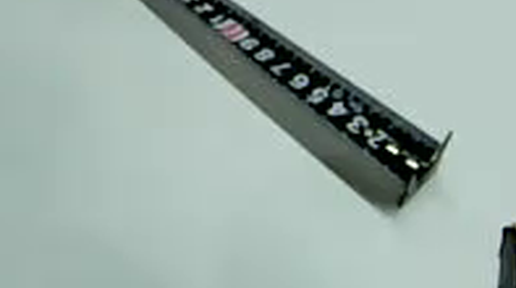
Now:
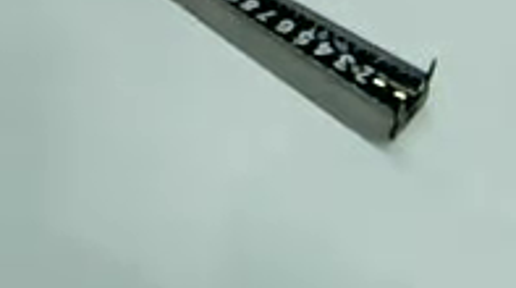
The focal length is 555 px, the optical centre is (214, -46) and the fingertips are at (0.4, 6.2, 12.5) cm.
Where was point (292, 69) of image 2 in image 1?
[303, 127]
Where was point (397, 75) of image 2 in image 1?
[410, 144]
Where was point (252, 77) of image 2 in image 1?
[261, 127]
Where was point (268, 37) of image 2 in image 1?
[281, 92]
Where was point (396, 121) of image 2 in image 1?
[406, 191]
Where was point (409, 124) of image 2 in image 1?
[418, 193]
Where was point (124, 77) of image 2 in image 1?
[130, 118]
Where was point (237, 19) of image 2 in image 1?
[250, 68]
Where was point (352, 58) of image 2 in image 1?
[366, 121]
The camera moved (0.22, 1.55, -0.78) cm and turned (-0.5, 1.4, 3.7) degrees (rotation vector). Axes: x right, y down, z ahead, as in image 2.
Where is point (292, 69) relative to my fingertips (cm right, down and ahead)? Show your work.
Match in image 1: (303, 127)
Lens distortion: too large to triangulate
Depth: about 21.0 cm
Right of the camera = (x - centre x) * depth / focal length = (292 - 214) * 21.0 / 555 = 3.0 cm
Down from the camera = (y - centre y) * depth / focal length = (69 - (-46)) * 21.0 / 555 = 4.4 cm
From the fingertips = (right, down, depth) - fingertips = (3.0, 4.4, 21.0) - (0.4, 6.2, 12.5) = (2.6, -1.8, 8.5) cm
Between the fingers? no
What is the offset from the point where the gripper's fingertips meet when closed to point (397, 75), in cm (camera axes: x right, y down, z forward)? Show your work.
Match in image 1: (410, 144)
Lens distortion: too large to triangulate
Depth: about 19.0 cm
Right of the camera: about 6.6 cm
Down from the camera: about 4.4 cm
From the fingertips = (right, down, depth) - fingertips = (6.6, 4.4, 19.0) - (0.4, 6.2, 12.5) = (6.2, -1.8, 6.5) cm
Between the fingers? no
